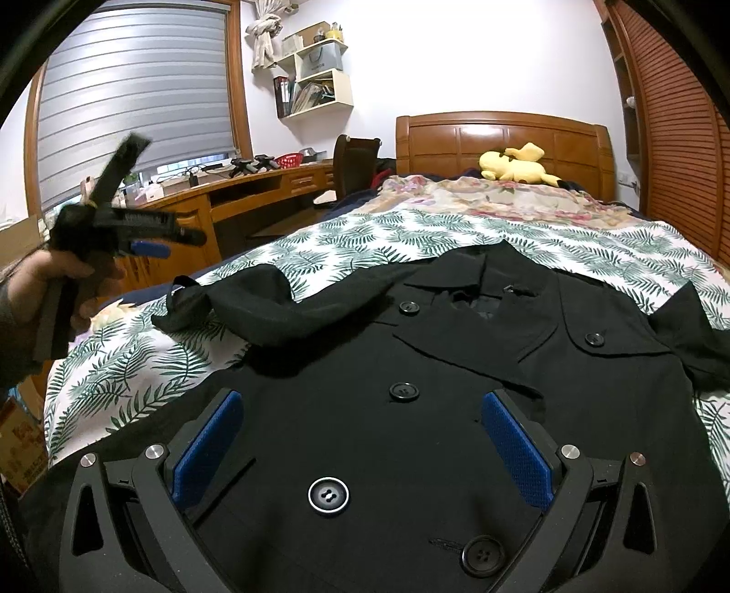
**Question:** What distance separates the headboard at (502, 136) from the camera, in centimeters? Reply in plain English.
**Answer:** The camera sees the headboard at (502, 136) at a depth of 129.8 centimeters.

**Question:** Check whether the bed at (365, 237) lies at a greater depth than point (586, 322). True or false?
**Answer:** true

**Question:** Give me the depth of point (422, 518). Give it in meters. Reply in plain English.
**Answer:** The camera sees point (422, 518) at a depth of 0.123 meters.

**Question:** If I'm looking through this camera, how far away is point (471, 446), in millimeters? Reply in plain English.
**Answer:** From the viewpoint of this photo, point (471, 446) is 164 millimeters away.

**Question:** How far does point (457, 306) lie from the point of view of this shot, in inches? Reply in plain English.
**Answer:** Relative to the camera, point (457, 306) sits at a depth of 13.1 inches.

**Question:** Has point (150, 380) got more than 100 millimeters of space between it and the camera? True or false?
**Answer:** true

